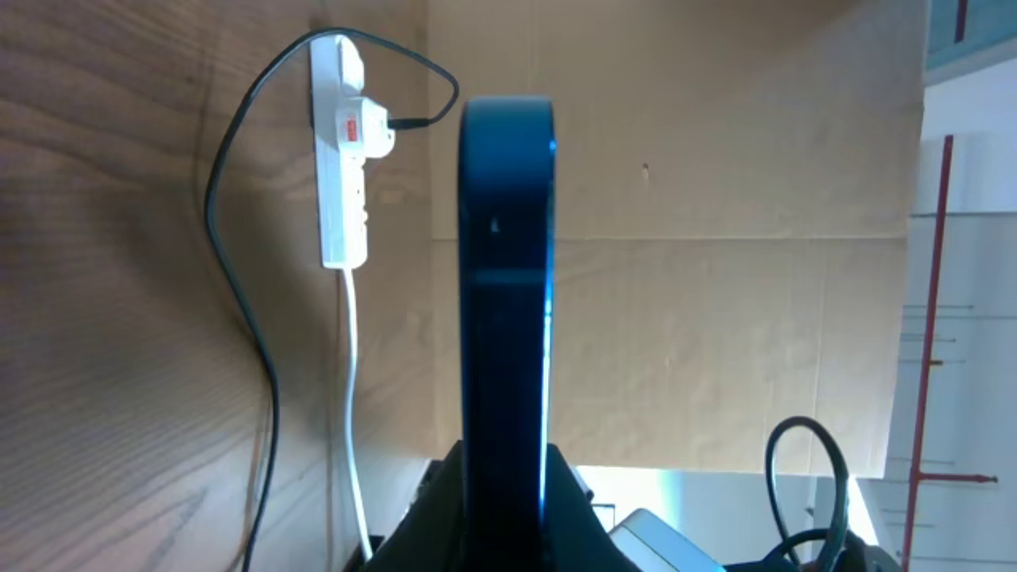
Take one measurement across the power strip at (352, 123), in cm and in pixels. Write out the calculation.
Physical size ≈ 20.4 cm
Edges: (347, 38), (362, 263)
Size in pixels = √((362 − 347)² + (263 − 38)²) = 225 px
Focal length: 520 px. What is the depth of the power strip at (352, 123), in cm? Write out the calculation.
Depth = focal length × physical size ÷ size in pixels = 520 × 20.4 ÷ 225 = 47.1 cm
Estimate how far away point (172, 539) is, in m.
0.29
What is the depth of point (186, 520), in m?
0.30
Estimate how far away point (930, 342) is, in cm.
325.3
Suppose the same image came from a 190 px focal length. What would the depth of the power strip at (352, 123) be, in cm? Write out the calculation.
Depth = focal length × physical size ÷ size in pixels = 190 × 20.4 ÷ 225 = 17.2 cm
